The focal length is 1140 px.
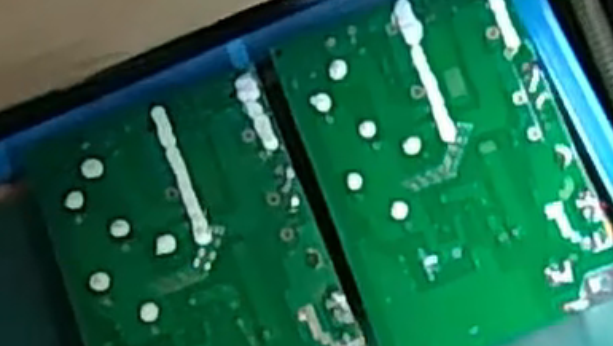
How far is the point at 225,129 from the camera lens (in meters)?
0.639

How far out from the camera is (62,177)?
633mm

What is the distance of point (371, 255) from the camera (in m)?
0.626

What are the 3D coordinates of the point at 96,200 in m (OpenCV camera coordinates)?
(-0.115, 0.015, 0.630)

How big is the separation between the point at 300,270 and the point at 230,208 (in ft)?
0.170

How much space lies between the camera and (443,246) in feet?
2.039

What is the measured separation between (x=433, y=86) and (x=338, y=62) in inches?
2.17

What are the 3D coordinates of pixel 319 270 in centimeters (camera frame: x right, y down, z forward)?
(0.7, 5.2, 61.6)

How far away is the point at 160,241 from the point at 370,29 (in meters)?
0.165

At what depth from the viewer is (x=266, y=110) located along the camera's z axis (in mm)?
641

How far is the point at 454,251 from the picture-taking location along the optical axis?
0.620 m

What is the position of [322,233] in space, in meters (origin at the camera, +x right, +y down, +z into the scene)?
(0.009, 0.033, 0.624)

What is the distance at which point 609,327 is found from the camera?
66.8cm

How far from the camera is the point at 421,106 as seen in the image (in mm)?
631

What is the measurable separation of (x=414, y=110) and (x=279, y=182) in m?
0.085

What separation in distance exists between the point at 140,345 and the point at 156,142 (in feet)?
0.366

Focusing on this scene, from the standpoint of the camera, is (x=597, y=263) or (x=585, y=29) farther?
(x=585, y=29)

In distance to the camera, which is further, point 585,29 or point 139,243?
point 585,29

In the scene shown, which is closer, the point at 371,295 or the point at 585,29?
the point at 371,295

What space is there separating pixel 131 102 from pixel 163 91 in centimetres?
1.9

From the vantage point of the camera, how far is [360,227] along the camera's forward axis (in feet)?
2.062
